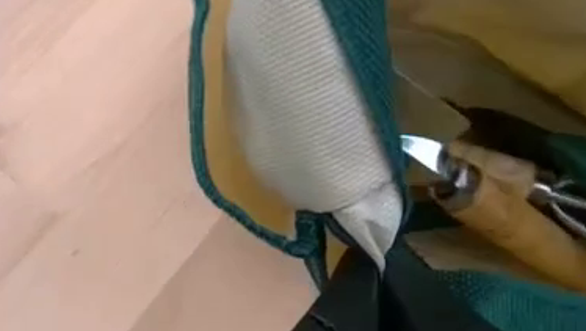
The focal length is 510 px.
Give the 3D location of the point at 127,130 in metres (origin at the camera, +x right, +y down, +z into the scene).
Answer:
(-0.063, -0.013, 0.200)

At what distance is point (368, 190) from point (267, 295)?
0.110 metres

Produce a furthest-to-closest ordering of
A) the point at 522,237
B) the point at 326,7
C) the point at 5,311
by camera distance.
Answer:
the point at 5,311, the point at 522,237, the point at 326,7

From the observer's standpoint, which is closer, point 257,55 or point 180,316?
point 257,55

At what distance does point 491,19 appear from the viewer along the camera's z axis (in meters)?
0.181

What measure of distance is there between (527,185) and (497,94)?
1.79 inches

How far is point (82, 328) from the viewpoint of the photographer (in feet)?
0.607

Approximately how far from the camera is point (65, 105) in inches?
7.86

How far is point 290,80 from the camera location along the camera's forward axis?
0.319 ft

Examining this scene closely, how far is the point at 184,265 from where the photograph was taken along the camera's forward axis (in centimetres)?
19.2

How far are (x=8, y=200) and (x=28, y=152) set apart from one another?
0.061 feet

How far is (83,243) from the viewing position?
19.1 centimetres

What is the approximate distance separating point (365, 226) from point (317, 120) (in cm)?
2.2

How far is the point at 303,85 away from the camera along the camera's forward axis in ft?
0.314

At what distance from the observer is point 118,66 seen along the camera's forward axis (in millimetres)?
204

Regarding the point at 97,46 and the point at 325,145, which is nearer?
the point at 325,145

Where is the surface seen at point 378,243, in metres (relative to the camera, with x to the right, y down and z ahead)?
(0.016, 0.015, 0.094)
